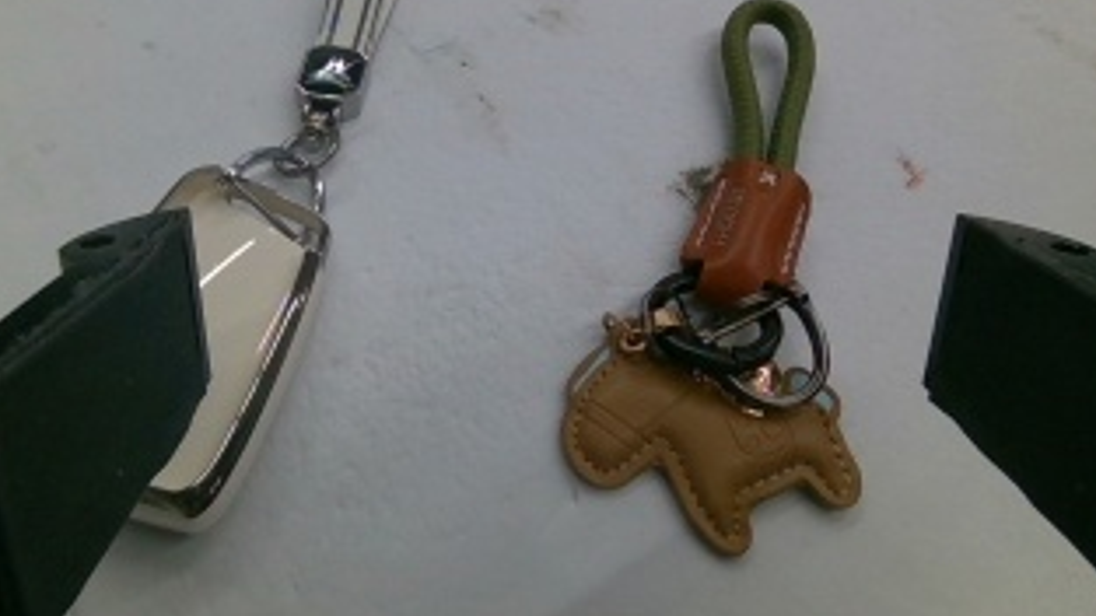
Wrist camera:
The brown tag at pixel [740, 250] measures 0.9 inches across.
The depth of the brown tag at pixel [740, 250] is 6.4 inches.
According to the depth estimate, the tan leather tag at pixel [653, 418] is 5.8 inches from the camera.
